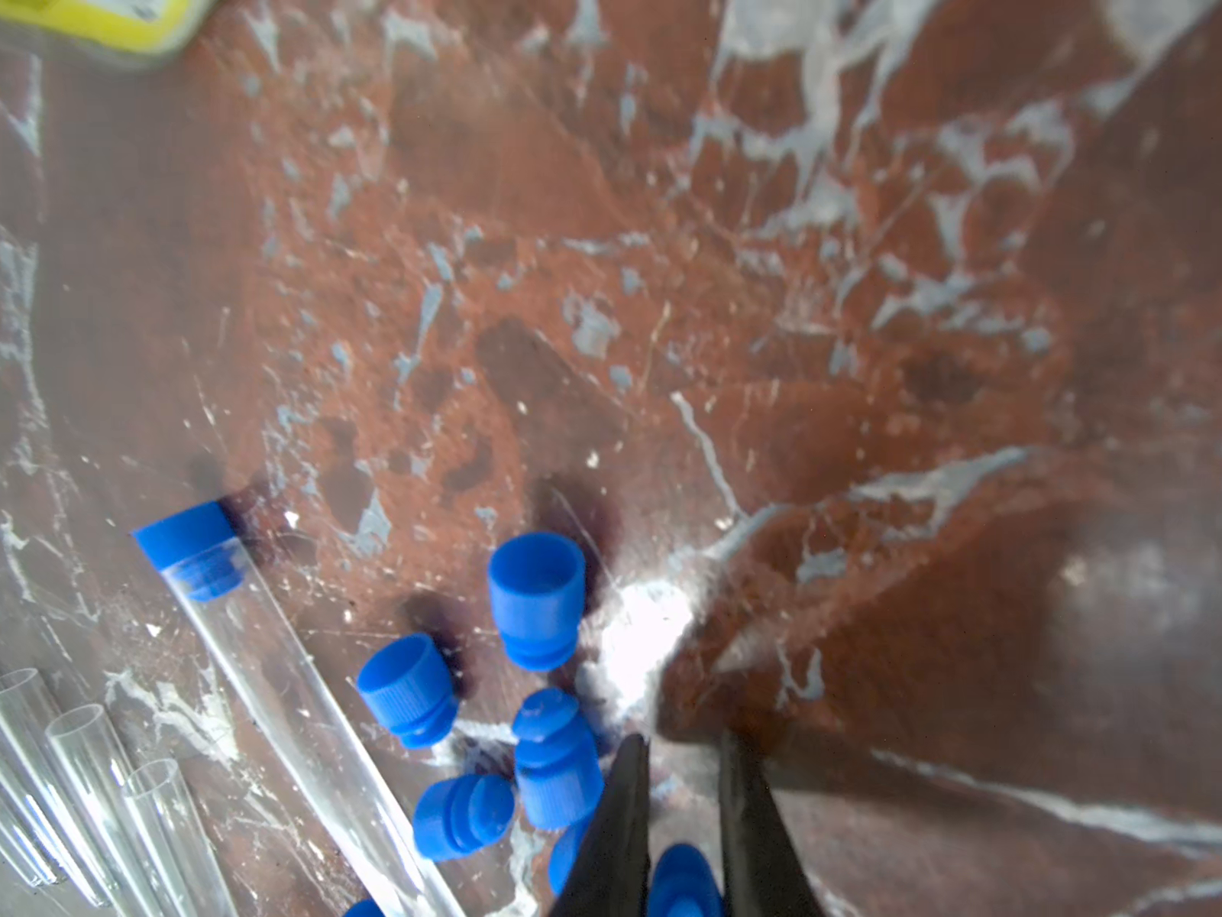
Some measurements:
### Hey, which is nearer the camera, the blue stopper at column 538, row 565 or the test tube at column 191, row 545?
blue stopper

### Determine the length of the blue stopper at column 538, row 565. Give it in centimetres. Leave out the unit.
2

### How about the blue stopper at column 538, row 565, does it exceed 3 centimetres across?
No

